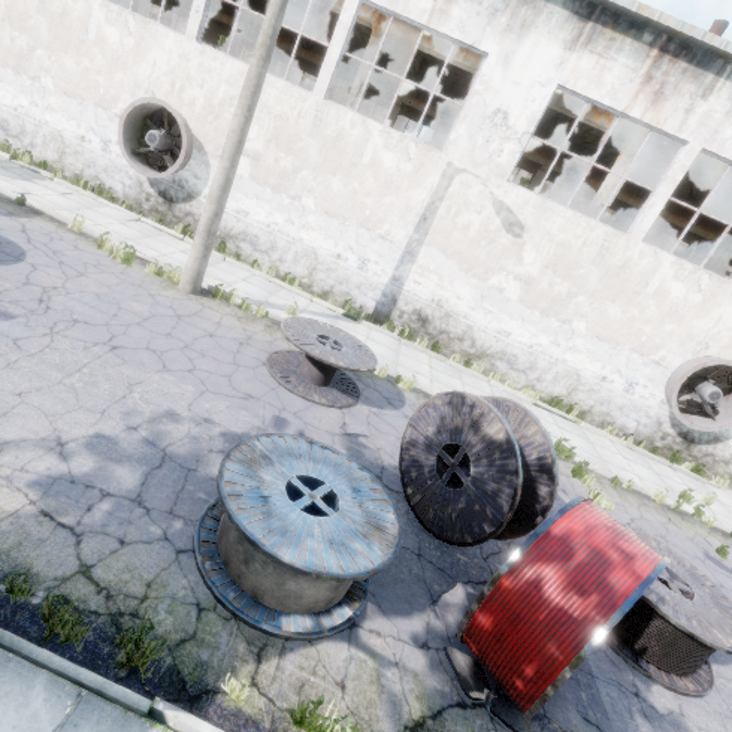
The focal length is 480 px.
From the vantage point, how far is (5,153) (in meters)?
14.1

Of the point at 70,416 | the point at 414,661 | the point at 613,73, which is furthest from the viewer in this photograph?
the point at 613,73

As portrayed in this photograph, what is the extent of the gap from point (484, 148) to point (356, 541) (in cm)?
1211

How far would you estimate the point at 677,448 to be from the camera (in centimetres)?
1577

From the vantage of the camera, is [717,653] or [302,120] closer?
[717,653]

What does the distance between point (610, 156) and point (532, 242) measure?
17.2 m

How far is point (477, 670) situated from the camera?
17.4ft

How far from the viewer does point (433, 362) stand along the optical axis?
14503 millimetres

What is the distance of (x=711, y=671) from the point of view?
7084 mm

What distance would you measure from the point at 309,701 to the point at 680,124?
50.1 feet

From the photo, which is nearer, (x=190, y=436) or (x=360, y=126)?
(x=190, y=436)

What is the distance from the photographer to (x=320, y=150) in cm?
1386

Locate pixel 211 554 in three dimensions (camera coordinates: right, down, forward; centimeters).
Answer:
(-163, 196, 495)

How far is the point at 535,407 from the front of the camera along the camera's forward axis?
14.9 m

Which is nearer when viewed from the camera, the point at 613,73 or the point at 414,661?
the point at 414,661

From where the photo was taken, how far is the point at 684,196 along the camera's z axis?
28.5 m

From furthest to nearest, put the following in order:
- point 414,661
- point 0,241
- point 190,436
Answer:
point 0,241 → point 190,436 → point 414,661

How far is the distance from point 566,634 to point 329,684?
2123 millimetres

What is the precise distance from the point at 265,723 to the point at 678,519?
446 inches

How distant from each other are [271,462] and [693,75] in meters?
14.4

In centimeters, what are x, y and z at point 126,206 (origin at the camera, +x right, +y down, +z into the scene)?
(-772, -512, 1467)

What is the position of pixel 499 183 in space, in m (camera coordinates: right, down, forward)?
(3.75, -5.21, 13.69)

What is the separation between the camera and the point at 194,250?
1057 centimetres
